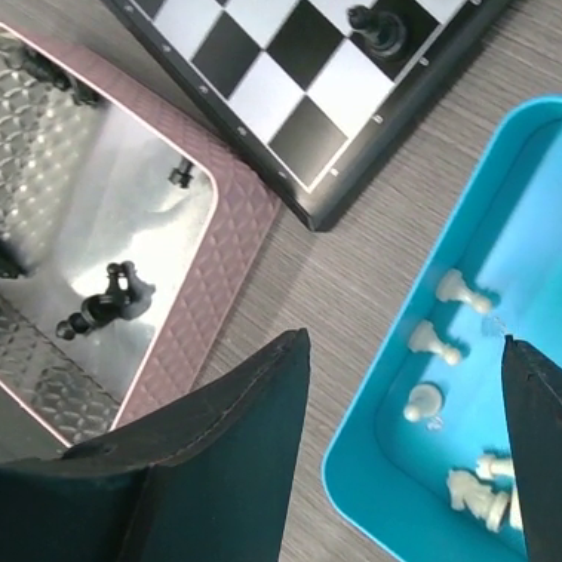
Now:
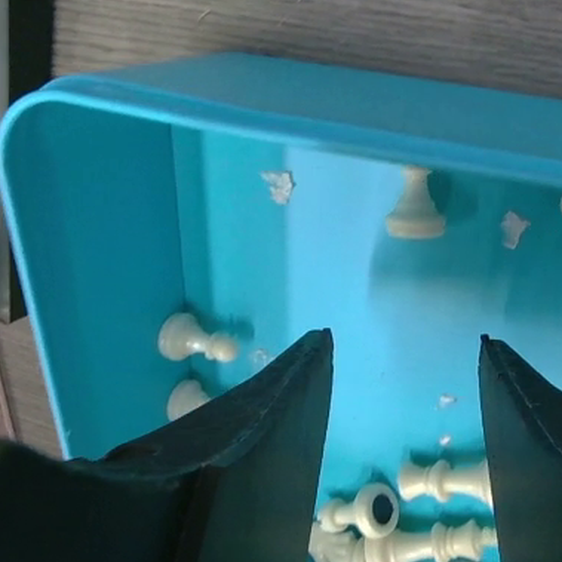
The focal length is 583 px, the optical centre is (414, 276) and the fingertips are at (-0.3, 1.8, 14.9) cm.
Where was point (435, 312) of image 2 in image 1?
out of view
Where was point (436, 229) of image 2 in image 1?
out of view
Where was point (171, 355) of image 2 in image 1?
[441, 296]
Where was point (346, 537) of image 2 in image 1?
[488, 487]
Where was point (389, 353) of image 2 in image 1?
out of view
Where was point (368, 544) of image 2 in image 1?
[509, 495]
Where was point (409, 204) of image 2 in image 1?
out of view
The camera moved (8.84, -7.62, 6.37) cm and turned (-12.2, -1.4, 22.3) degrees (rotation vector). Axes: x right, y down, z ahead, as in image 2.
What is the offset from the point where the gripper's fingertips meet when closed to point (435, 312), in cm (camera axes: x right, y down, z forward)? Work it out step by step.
Same point in image 1: out of view, so can't triangulate
Estimated depth ≈ 16.9 cm
Right of the camera = (x - centre x) * depth / focal length = (435 - 414) * 16.9 / 583 = 0.6 cm
Down from the camera = (y - centre y) * depth / focal length = (312 - 276) * 16.9 / 583 = 1.0 cm
Offset = (right, down, depth) - fingertips = (0.6, 1.0, 16.9) - (-0.3, 1.8, 14.9) = (0.9, -0.8, 2.0) cm
Between the fingers? no
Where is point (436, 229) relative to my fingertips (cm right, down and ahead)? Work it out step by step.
Same point in image 1: out of view, so can't triangulate
Estimated depth ≈ 14.6 cm
Right of the camera = (x - centre x) * depth / focal length = (436 - 414) * 14.6 / 583 = 0.6 cm
Down from the camera = (y - centre y) * depth / focal length = (229 - 276) * 14.6 / 583 = -1.2 cm
Offset = (right, down, depth) - fingertips = (0.6, -1.2, 14.6) - (-0.3, 1.8, 14.9) = (0.9, -3.0, -0.3) cm
Between the fingers? no
